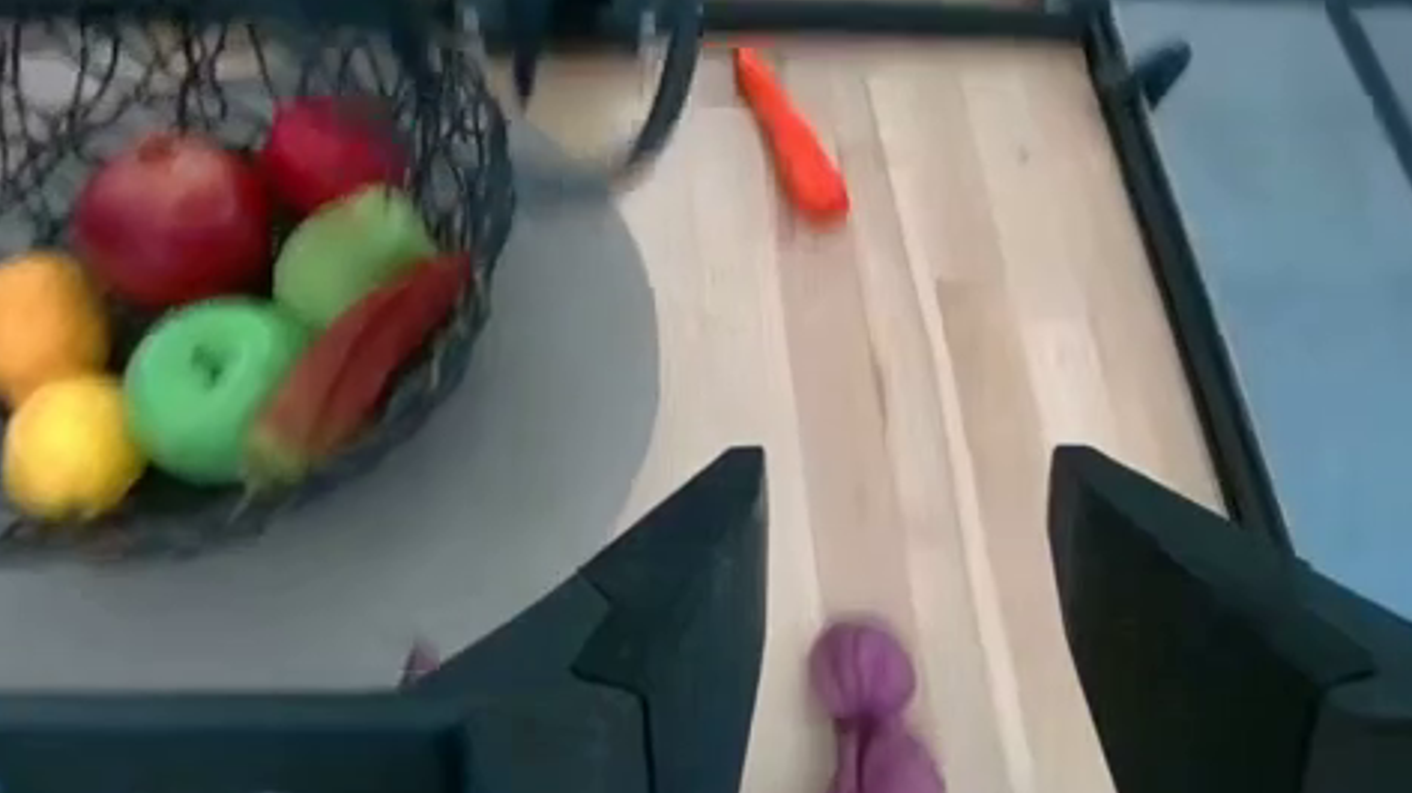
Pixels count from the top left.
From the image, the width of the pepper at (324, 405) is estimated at 3.4 cm.
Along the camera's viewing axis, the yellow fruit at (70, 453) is 39.4 cm out.
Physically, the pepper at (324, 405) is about 12.2 cm in length.
